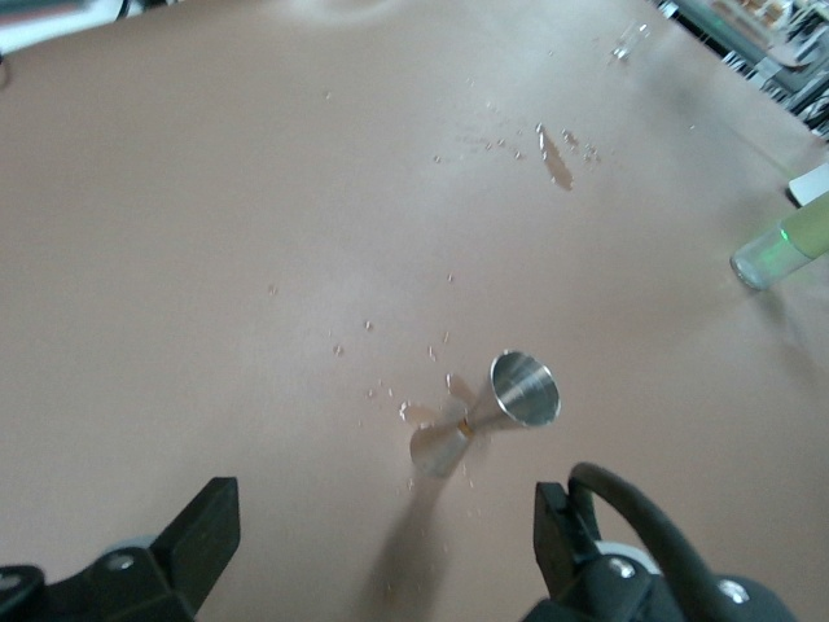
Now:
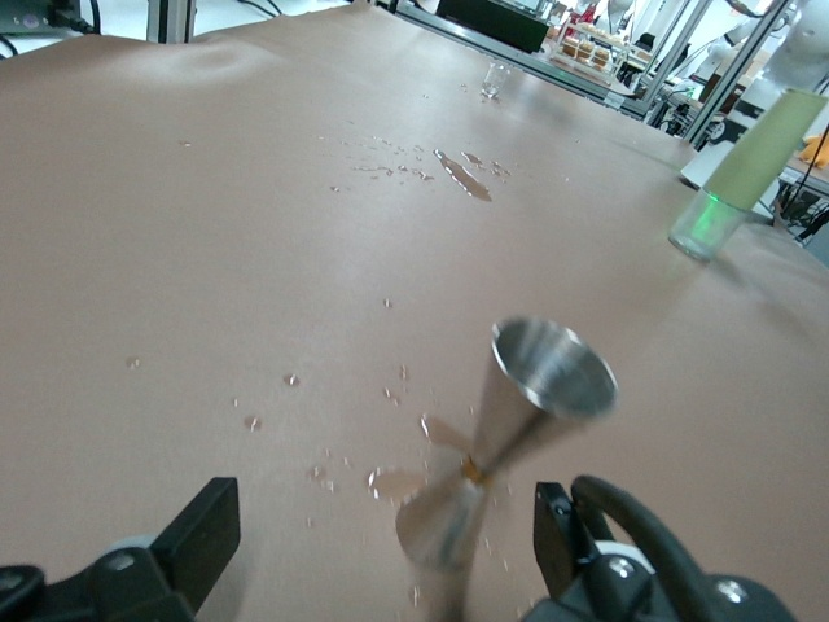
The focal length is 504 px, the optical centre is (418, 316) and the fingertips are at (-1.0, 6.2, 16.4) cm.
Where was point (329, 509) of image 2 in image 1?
[372, 418]
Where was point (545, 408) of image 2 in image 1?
[508, 413]
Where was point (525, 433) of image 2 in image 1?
[495, 419]
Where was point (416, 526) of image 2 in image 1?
[422, 445]
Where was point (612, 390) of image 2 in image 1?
[555, 413]
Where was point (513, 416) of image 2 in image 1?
[491, 410]
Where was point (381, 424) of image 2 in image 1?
[419, 371]
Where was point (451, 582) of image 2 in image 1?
[434, 484]
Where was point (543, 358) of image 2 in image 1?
[525, 376]
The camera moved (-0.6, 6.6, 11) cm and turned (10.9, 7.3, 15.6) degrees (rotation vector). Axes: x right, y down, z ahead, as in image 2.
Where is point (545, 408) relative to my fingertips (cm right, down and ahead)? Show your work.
Match in image 1: (508, 413)
Lens distortion: small
Without the rotation = (508, 413) rotated by (-10.9, -7.3, -15.6) degrees = (483, 493)
Shift in y = 493 - 408 = 85 px
Pixels from centre = 493 - 316 = 177 px
Depth = (focal length * move down - pixels from centre * move ahead) / shift = (504 * 6.6 - 177 * 11) / 85 = (3326.4 - 1947) / 85 = 1379.4 / 85 = 16.2 cm
Right of the camera = (x - centre x) * depth / focal length = (545 - 418) * 16.2 / 504 = 4.1 cm
Down from the camera = (y - centre y) * depth / focal length = (408 - 316) * 16.2 / 504 = 3.0 cm
Offset = (right, down, depth) - fingertips = (4.1, 3.0, 16.2) - (-1.0, 6.2, 16.4) = (5.1, -3.2, -0.2) cm
Would closing now pinch that exact spot? no
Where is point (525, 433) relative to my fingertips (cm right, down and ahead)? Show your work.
Match in image 1: (495, 419)
Lens distortion: small
Without the rotation = (495, 419) rotated by (-10.9, -7.3, -15.6) degrees = (472, 503)
Shift in y = 503 - 433 = 70 px
Pixels from centre = 503 - 316 = 187 px
Depth = (focal length * move down - pixels from centre * move ahead) / shift = (504 * 6.6 - 187 * 11) / 70 = (3326.4 - 2057) / 70 = 1269.4 / 70 = 18.1 cm
Right of the camera = (x - centre x) * depth / focal length = (525 - 418) * 18.1 / 504 = 3.8 cm
Down from the camera = (y - centre y) * depth / focal length = (433 - 316) * 18.1 / 504 = 4.2 cm
Offset = (right, down, depth) - fingertips = (3.8, 4.2, 18.1) - (-1.0, 6.2, 16.4) = (4.8, -2.0, 1.7) cm
Would closing now pinch that exact spot? no
